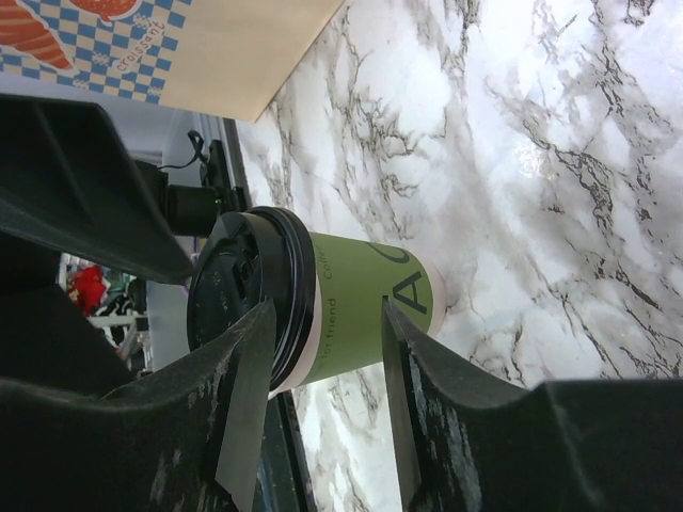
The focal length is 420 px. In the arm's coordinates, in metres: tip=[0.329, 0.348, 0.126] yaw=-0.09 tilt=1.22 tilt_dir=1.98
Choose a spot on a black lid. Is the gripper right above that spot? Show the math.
Black lid: pixel (257, 256)
Going straight down, the gripper lands at: (503, 307)
Gap right in the image ~ -0.036 m
Gap up in the image ~ 0.023 m
Image right, in the arm's axes = (cos(yaw), sin(yaw)) = (cos(-0.09), sin(-0.09)) = (0.996, -0.090)
Image up, in the arm's axes = (-sin(yaw), cos(yaw)) = (0.090, 0.996)
Move = gap right * image right + gap up * image up = -0.036 * (0.996, -0.090) + 0.023 * (0.090, 0.996) = (-0.034, 0.026) m
Goal = tip + move = (0.329, 0.348) + (-0.034, 0.026) = (0.295, 0.374) m
Length of the move = sqrt((-0.034)**2 + 0.026**2) = 0.043 m
Lined up (within 0.02 m)? 0.043 >= 0.02, so no
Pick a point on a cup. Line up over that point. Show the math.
Cup: pixel (326, 282)
Going straight down, the gripper lands at: (503, 307)
Gap right in the image ~ -0.026 m
Gap up in the image ~ 0.012 m
Image right, in the arm's axes = (cos(yaw), sin(yaw)) = (cos(-0.09), sin(-0.09)) = (0.996, -0.090)
Image up, in the arm's axes = (-sin(yaw), cos(yaw)) = (0.090, 0.996)
Move = gap right * image right + gap up * image up = -0.026 * (0.996, -0.090) + 0.012 * (0.090, 0.996) = (-0.025, 0.014) m
Goal = tip + move = (0.329, 0.348) + (-0.025, 0.014) = (0.304, 0.362) m
Length of the move = sqrt((-0.025)**2 + 0.014**2) = 0.029 m
Lined up before moving (within 0.02 m)? 0.029 >= 0.02, so no
